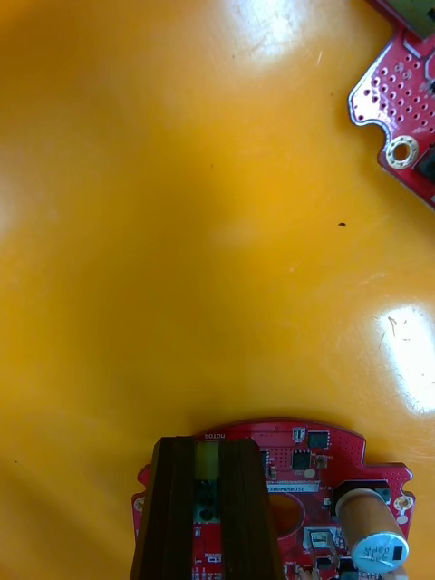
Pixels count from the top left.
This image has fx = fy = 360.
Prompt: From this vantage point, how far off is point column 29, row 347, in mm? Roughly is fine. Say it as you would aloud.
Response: Ninety-three millimetres.

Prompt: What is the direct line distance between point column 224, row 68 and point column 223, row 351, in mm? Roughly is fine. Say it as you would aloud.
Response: Sixty-five millimetres.

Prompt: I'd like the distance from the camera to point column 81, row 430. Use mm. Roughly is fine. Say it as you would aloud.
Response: One hundred five millimetres.

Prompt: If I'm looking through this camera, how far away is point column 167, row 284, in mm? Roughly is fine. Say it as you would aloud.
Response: Eighty-six millimetres.

